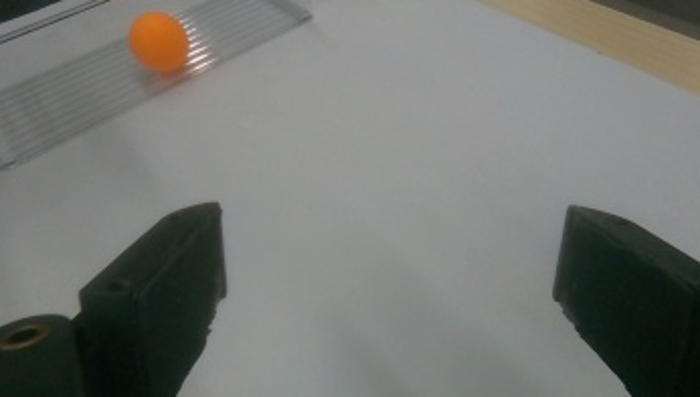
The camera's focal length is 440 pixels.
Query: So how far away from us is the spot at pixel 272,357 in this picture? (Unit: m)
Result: 0.195 meters
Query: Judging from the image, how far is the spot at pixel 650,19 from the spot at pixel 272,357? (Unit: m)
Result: 1.767 meters
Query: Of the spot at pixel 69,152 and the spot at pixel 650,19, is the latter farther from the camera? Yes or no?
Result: yes
